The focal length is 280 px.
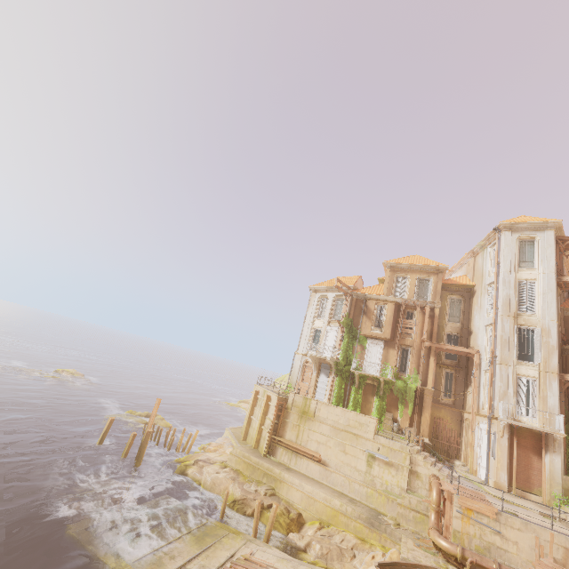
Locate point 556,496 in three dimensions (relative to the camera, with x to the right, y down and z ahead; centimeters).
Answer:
(1700, 1323, 1775)

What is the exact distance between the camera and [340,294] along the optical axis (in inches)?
1302

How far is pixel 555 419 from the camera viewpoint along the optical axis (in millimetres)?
19188

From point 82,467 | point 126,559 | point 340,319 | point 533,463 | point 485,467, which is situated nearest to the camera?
point 126,559

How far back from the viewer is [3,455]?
70.4ft

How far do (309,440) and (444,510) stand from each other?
1013cm

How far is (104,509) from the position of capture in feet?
56.6

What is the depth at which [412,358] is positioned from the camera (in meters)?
27.3

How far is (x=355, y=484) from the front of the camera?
2083cm

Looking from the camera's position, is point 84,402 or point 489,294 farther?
point 84,402

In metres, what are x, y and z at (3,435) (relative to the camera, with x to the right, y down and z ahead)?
(-24.36, 13.04, 24.62)

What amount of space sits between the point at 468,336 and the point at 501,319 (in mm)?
5594

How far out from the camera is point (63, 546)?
1429 centimetres

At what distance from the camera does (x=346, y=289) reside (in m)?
32.7

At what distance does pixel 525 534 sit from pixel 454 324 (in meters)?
17.8

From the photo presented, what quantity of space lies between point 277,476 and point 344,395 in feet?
32.7

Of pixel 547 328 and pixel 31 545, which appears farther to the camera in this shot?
pixel 547 328

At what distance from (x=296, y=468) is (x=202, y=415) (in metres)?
34.1

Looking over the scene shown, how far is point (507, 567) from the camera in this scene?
13594 millimetres

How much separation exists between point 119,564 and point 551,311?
3085 cm

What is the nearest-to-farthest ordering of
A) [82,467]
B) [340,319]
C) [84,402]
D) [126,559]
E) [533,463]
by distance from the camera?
[126,559] → [533,463] → [82,467] → [340,319] → [84,402]

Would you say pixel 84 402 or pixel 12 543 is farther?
pixel 84 402

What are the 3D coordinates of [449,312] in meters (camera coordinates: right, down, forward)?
(17.24, 2.93, 29.73)
